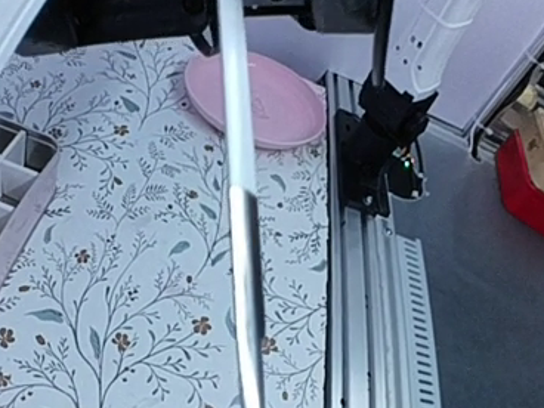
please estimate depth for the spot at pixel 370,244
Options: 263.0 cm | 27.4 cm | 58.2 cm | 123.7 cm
58.2 cm
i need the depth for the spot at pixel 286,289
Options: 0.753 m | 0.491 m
0.491 m
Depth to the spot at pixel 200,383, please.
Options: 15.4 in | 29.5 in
15.4 in
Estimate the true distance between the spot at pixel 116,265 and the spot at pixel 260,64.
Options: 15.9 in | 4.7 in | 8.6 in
15.9 in
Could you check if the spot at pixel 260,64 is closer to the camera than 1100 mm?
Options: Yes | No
Yes
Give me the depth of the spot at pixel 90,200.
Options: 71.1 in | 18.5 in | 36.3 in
18.5 in
